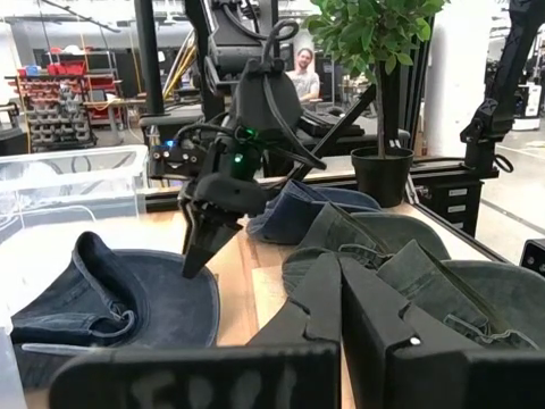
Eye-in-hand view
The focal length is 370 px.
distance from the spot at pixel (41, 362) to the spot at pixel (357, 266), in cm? Approx. 36.4 cm.
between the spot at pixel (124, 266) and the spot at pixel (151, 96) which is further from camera The spot at pixel (151, 96).
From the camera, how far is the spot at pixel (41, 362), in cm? Approx. 34.9 cm.
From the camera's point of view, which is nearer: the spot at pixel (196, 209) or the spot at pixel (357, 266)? The spot at pixel (357, 266).
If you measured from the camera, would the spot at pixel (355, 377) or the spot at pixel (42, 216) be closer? The spot at pixel (355, 377).
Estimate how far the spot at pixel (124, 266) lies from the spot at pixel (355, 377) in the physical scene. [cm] Approx. 37.9 cm.
